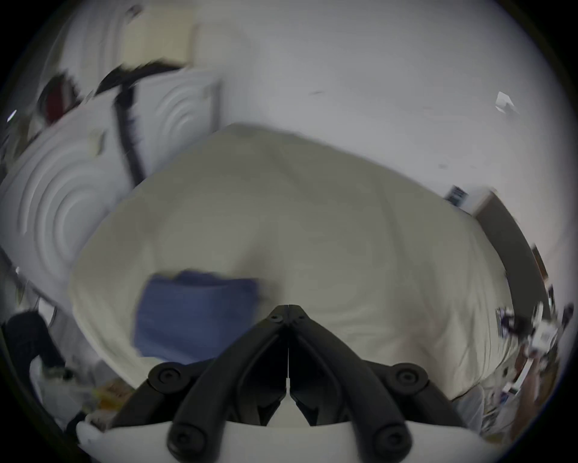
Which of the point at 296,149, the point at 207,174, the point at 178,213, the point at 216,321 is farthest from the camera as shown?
the point at 296,149

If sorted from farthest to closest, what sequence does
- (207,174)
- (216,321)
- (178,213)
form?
(207,174)
(178,213)
(216,321)

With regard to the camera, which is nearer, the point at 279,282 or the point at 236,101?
the point at 279,282

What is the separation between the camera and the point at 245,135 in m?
0.802

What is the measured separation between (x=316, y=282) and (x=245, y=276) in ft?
0.466

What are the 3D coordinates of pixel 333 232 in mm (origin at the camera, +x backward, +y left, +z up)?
(-437, -116, -1)

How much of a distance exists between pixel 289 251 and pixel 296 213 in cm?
12.8

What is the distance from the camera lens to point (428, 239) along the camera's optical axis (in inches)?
21.17

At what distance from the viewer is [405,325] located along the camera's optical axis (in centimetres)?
29.1

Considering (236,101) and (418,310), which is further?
(236,101)

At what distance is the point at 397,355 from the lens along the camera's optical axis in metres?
0.243

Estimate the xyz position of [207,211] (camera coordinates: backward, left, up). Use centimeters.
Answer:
(-39.5, 20.4, 5.2)

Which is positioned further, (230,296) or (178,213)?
(178,213)

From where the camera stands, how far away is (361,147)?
0.893m

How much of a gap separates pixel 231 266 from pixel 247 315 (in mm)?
104

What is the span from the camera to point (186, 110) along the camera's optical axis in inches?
25.31

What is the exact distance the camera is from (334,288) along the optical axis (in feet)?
1.083

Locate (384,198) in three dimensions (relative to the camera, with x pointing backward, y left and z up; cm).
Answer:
(-65.0, -40.6, 14.2)

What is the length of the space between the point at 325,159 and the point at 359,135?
1.065ft

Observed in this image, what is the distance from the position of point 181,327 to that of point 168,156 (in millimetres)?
828

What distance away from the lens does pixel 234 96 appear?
81.1cm

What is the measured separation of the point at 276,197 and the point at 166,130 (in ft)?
2.207

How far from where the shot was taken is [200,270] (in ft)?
0.976
